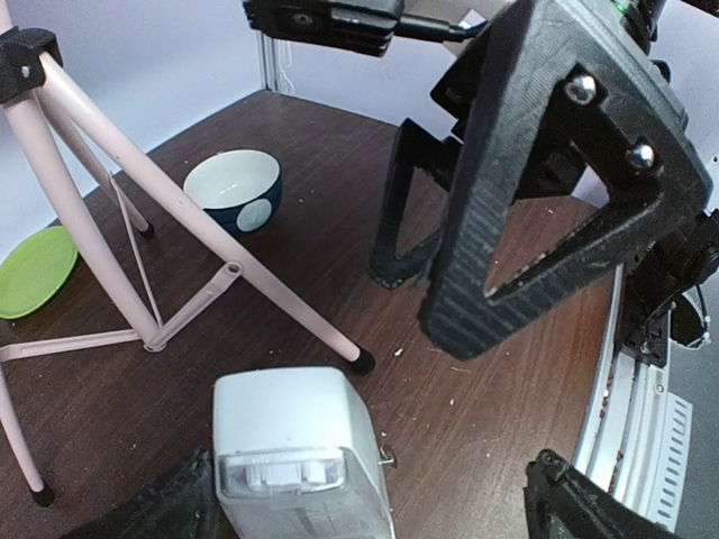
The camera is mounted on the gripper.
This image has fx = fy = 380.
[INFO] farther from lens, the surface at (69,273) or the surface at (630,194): the surface at (69,273)
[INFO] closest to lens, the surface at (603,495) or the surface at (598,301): the surface at (603,495)
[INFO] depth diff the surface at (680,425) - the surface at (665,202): 20.7 centimetres
